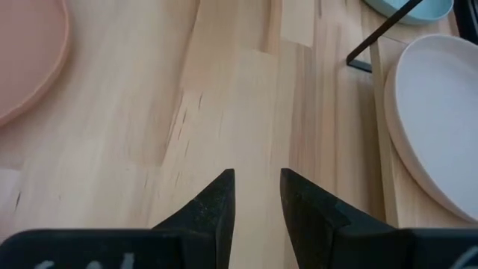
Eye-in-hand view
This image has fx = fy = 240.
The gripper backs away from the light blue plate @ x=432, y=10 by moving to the left.
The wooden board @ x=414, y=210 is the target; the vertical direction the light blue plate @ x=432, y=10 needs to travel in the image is down.
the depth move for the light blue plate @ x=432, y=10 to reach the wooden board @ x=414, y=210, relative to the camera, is closer
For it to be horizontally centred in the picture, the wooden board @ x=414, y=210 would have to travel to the left.
